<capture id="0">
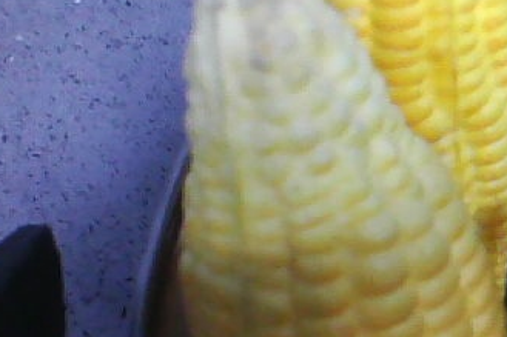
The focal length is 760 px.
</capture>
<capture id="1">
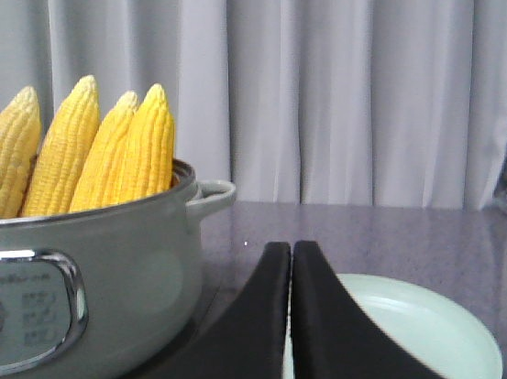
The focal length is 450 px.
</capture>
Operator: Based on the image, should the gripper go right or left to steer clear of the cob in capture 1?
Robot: right
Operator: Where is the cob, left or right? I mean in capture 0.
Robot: right
